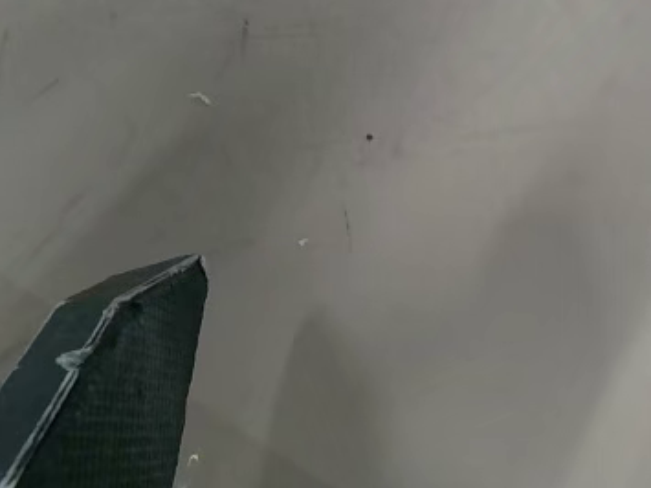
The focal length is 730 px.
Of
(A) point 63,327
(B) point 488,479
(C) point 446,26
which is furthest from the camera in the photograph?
(C) point 446,26

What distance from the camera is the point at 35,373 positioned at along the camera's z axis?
70mm

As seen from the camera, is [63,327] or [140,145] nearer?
[63,327]

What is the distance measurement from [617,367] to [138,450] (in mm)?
82

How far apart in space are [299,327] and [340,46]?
0.060 meters

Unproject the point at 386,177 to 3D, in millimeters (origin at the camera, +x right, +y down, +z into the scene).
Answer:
(12, -13, 138)

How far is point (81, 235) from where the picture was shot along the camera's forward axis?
0.136 metres

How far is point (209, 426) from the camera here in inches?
4.80

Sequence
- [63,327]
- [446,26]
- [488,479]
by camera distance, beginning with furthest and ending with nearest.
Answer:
[446,26] → [488,479] → [63,327]

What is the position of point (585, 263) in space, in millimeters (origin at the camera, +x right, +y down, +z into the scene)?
(48, 4, 130)

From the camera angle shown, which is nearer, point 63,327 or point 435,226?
point 63,327

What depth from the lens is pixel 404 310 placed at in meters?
0.128

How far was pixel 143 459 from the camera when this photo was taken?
0.264ft

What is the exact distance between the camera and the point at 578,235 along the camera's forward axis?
132 mm

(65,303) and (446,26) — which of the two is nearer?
(65,303)

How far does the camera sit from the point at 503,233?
133mm

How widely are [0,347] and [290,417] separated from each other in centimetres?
5.0

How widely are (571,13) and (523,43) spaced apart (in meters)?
0.014

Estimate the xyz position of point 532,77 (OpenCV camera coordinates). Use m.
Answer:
(0.043, -0.034, 0.145)

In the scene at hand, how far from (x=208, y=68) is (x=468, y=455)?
0.089m

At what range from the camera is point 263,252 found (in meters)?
0.133

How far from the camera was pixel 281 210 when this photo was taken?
136mm

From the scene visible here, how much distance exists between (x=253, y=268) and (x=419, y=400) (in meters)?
0.037
